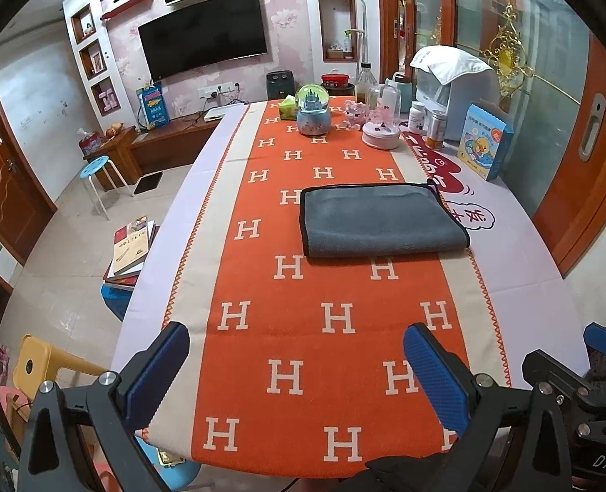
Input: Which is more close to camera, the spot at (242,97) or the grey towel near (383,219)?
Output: grey towel near (383,219)
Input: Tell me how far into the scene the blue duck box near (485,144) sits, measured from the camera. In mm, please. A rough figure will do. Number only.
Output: 506
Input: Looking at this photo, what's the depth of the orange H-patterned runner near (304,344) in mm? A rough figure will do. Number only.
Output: 329
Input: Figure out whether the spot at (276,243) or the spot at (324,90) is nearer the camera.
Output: spot at (276,243)
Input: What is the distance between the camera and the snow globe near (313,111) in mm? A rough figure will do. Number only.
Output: 663
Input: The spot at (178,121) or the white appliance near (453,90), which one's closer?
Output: white appliance near (453,90)
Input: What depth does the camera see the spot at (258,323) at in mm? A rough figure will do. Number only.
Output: 353
